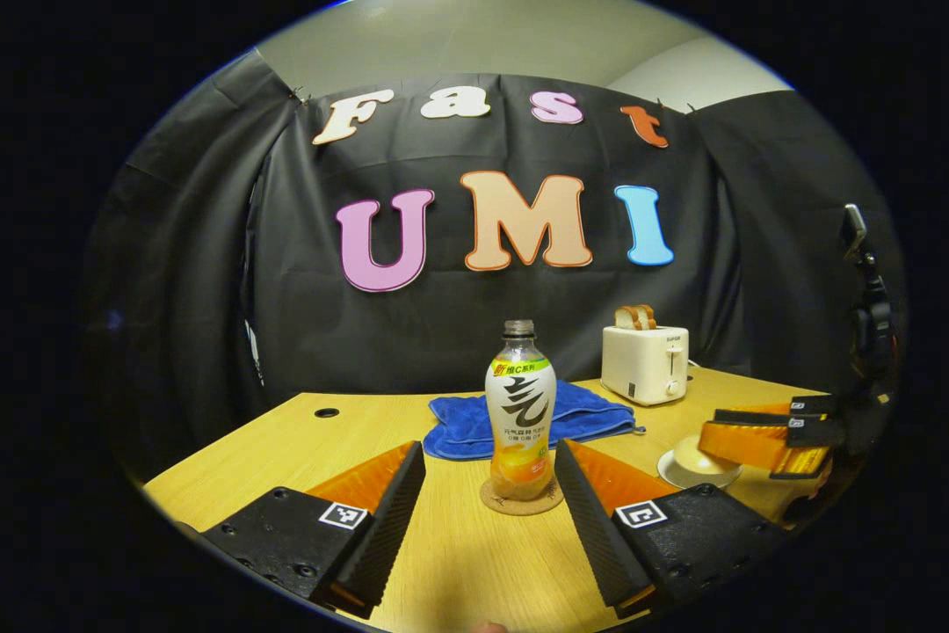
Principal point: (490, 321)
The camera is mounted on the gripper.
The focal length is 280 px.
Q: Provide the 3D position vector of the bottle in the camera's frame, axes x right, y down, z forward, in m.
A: (0.025, 0.054, 0.218)
